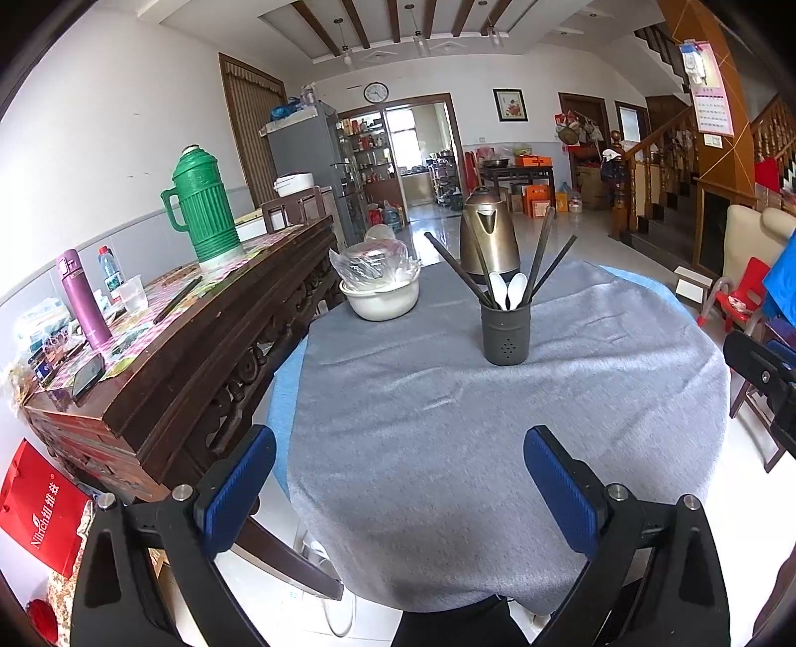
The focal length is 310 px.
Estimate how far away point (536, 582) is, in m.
0.20
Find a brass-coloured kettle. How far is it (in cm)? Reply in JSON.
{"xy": [486, 233], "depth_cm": 67.2}
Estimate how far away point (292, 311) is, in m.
0.71
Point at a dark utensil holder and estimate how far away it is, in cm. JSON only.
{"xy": [504, 335], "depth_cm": 43.9}
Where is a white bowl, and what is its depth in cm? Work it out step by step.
Position in the image: (381, 298)
Edges: (349, 302), (418, 294)
Size in pixels = √((418 - 349)² + (302 - 294)²) = 69 px
Physical size ≈ 15.1 cm
Distance = focal length · physical size / size in pixels = 310 · 15.1 / 69 = 67.8 cm
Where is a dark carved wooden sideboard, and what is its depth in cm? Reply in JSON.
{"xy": [198, 343], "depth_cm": 38.3}
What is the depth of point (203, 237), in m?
0.61
